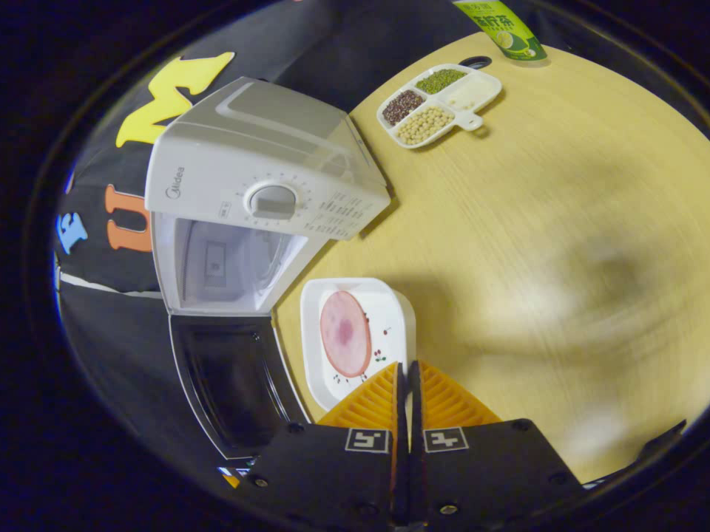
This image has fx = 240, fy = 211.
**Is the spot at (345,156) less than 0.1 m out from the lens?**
no

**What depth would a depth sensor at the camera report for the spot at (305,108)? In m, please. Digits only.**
0.256

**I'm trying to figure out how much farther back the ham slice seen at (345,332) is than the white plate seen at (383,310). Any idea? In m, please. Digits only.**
0.039

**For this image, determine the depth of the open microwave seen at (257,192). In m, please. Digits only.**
0.159

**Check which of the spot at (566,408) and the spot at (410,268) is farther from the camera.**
spot at (410,268)

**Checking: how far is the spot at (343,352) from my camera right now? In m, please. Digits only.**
0.213

